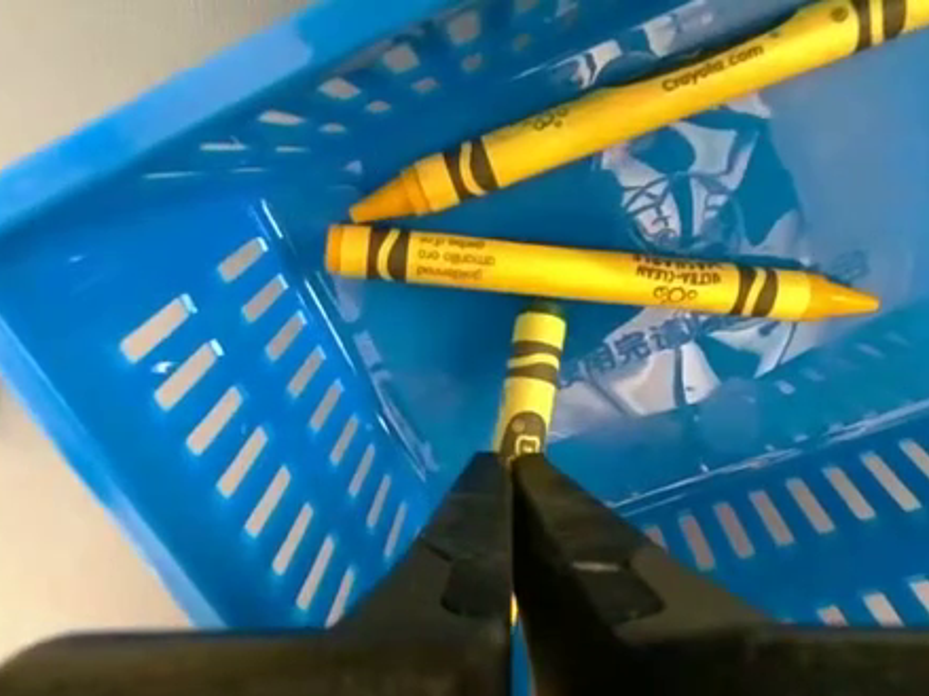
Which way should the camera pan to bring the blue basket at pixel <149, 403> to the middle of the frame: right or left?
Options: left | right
left
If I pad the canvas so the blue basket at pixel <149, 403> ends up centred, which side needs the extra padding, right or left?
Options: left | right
left
